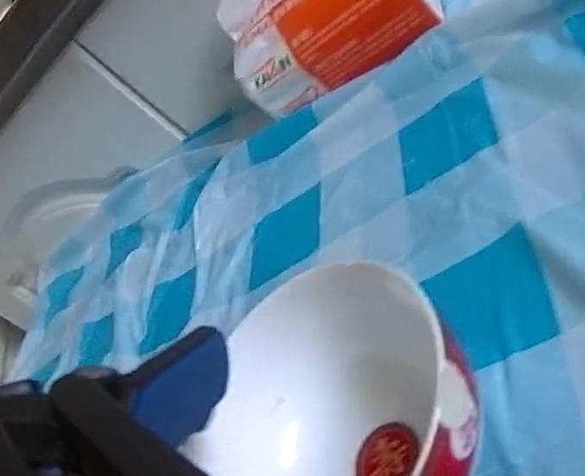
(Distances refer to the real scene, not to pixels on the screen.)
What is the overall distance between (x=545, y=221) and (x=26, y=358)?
0.511 metres

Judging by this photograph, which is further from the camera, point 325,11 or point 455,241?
point 325,11

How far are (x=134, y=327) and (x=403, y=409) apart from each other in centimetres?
26.5

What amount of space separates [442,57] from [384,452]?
0.676ft

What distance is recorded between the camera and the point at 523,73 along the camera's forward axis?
0.283 m

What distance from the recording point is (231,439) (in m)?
0.227

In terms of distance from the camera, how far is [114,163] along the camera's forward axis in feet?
1.856

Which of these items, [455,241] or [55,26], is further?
[55,26]

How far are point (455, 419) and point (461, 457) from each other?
0.012 meters

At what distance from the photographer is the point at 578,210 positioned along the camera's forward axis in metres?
0.219

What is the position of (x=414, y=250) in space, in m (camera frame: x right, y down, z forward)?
(0.052, 0.006, 0.276)

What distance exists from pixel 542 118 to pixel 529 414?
13.2 cm

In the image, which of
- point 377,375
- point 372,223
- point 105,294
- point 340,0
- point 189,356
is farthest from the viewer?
point 105,294

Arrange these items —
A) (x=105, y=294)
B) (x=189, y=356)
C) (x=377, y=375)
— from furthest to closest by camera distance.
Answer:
(x=105, y=294), (x=377, y=375), (x=189, y=356)

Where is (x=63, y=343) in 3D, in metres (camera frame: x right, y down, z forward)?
(-0.199, 0.091, 0.530)

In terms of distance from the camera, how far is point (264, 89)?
396 mm

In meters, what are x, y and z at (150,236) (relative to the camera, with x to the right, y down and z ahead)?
(-0.113, 0.000, 0.507)

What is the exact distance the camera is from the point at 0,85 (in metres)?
0.488

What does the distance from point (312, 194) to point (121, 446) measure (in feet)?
0.956

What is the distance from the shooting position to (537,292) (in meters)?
0.215

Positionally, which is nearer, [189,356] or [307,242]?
[189,356]

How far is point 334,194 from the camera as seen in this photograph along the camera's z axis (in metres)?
0.346

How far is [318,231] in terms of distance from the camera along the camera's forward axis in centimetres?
33.9
